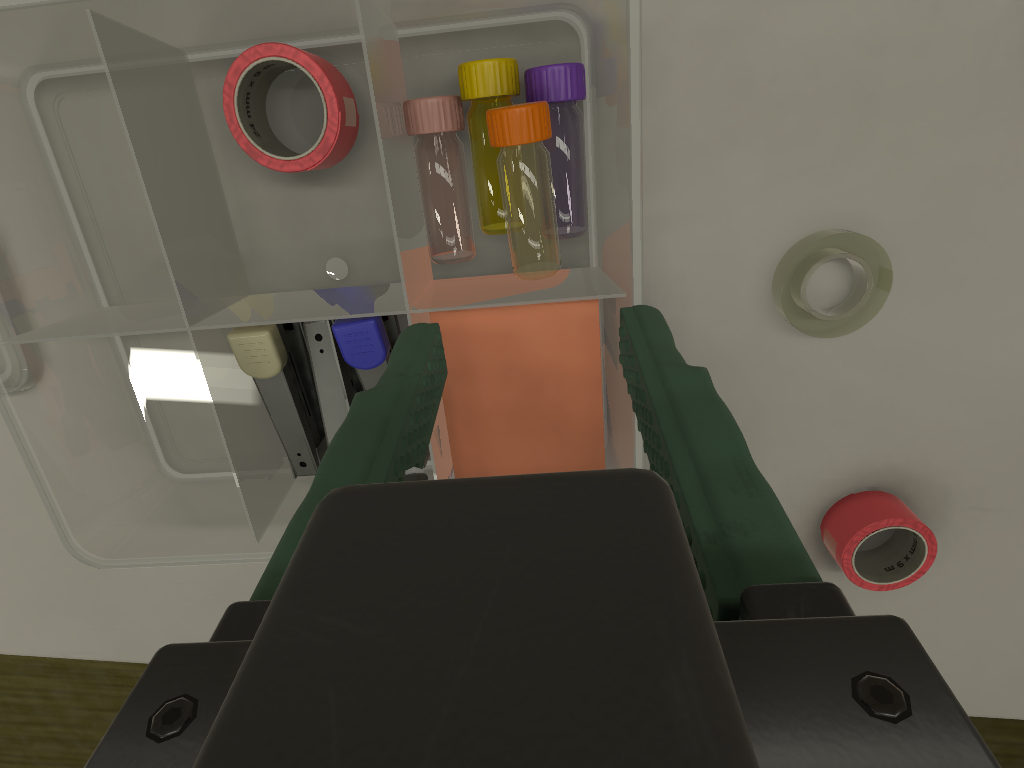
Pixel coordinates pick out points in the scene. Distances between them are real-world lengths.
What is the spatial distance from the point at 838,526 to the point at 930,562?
0.141 ft

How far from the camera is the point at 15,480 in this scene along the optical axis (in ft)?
1.030

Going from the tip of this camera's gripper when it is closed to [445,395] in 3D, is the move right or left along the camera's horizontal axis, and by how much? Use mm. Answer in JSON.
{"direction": "left", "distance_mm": 34}

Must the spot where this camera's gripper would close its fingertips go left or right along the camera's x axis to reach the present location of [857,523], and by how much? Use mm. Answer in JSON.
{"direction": "right", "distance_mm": 158}

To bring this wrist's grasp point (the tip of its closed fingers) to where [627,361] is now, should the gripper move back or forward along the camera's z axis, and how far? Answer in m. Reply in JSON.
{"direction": "back", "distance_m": 0.021}

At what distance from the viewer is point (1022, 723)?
1358mm

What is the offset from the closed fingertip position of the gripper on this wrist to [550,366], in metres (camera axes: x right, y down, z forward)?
(0.011, 0.005, 0.074)

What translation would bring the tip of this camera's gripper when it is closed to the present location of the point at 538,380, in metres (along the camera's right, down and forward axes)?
(0.006, 0.011, 0.076)

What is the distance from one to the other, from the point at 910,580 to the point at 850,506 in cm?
4.4

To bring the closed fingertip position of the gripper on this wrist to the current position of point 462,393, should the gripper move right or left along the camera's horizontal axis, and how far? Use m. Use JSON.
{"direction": "left", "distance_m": 0.027}

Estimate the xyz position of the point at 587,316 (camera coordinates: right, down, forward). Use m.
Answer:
(0.030, -0.027, 0.233)

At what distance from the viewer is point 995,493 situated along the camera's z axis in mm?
288

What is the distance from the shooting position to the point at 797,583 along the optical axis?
7.5 cm

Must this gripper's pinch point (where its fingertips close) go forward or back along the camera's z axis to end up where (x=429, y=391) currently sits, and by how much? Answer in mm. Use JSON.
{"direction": "back", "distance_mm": 25}

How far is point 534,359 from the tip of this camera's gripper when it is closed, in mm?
73

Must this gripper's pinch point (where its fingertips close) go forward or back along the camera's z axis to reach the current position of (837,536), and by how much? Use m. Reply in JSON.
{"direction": "forward", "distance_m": 0.115}

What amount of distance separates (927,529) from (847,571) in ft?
0.131

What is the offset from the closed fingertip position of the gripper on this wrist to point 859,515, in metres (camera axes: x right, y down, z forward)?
(0.161, 0.075, 0.110)

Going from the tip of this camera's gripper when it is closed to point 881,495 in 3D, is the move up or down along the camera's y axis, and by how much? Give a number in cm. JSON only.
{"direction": "down", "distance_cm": 6.7}

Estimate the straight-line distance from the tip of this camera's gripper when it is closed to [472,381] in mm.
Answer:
82
